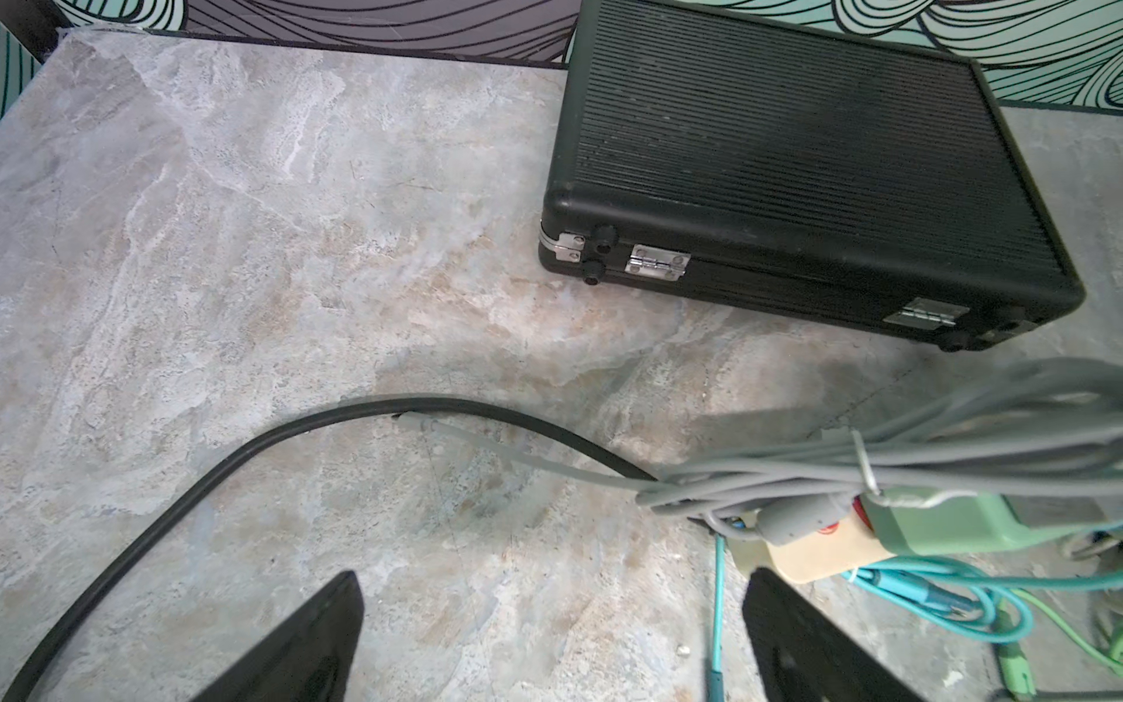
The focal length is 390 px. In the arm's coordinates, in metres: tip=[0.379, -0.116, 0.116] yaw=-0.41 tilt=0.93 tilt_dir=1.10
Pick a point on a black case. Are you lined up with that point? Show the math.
Black case: at (790, 158)
Going straight down, the gripper lands at: (536, 573)
Error right in the image ≈ 0.141 m
Error up in the image ≈ 0.204 m
Image right, in the arm's axes = (cos(yaw), sin(yaw)) = (cos(-0.41), sin(-0.41)) = (0.917, -0.399)
Image up, in the arm's axes = (-sin(yaw), cos(yaw)) = (0.399, 0.917)
Move = error right · image right + error up · image up = 0.141 · (0.917, -0.399) + 0.204 · (0.399, 0.917) = (0.211, 0.131) m
Target = tip + move = (0.379, -0.116) + (0.211, 0.131) = (0.590, 0.015) m
Length of the move = √(0.211² + 0.131²) = 0.248 m
Lined up (within 0.02 m)? 0.248 ≥ 0.02, so no
